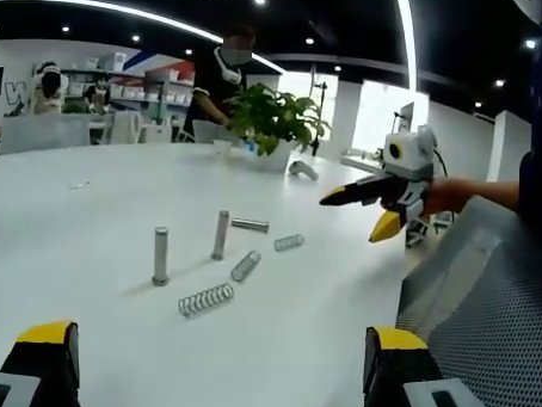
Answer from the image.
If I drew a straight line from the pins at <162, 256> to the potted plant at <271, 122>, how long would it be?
73.8 cm
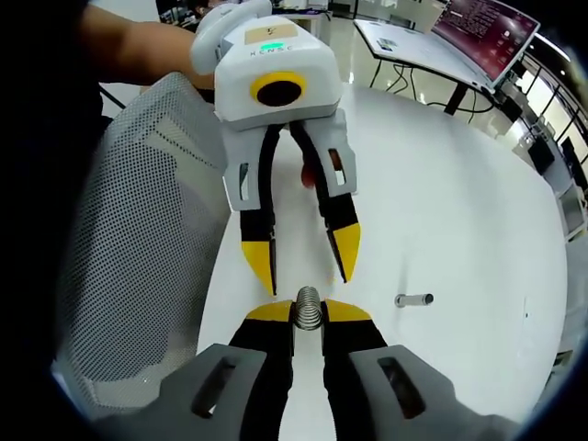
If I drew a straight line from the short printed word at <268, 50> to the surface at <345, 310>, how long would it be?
13.1 cm
